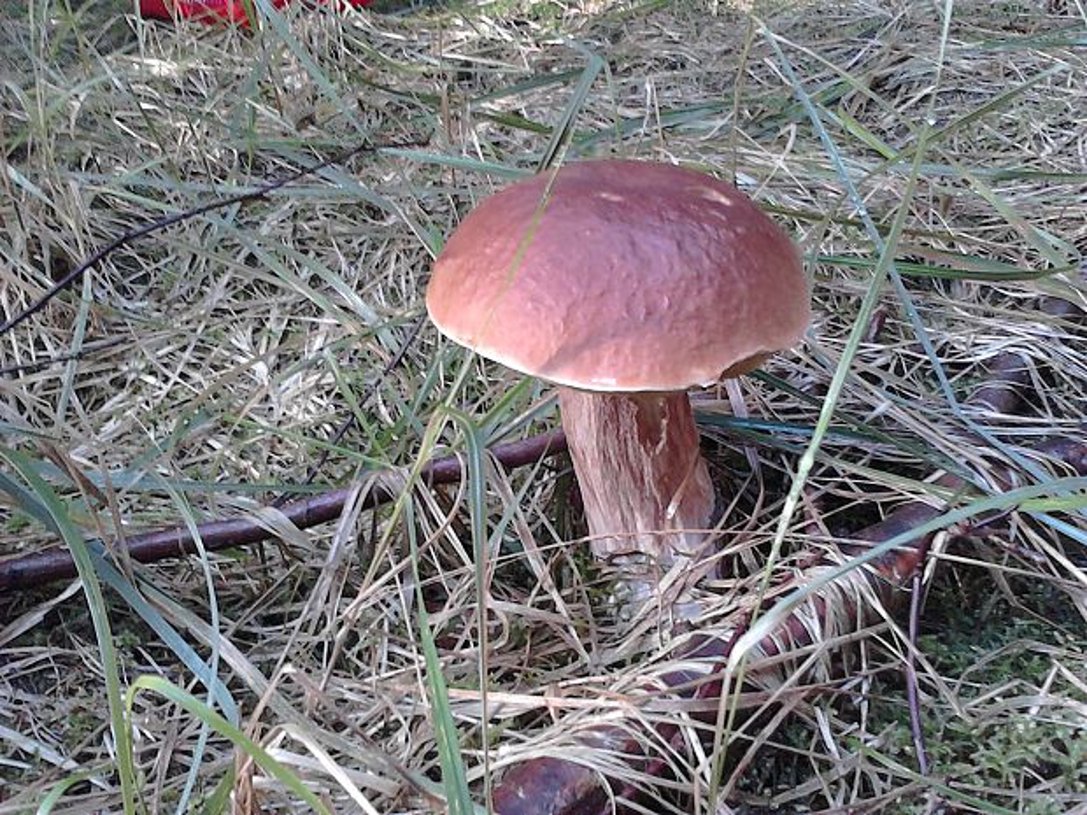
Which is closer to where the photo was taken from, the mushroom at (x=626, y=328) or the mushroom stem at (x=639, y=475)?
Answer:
the mushroom
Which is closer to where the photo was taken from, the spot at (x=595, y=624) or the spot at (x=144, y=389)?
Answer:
the spot at (x=595, y=624)
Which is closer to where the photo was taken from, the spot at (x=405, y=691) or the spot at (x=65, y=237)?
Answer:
the spot at (x=405, y=691)
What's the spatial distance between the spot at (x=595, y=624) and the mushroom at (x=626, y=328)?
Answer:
119mm
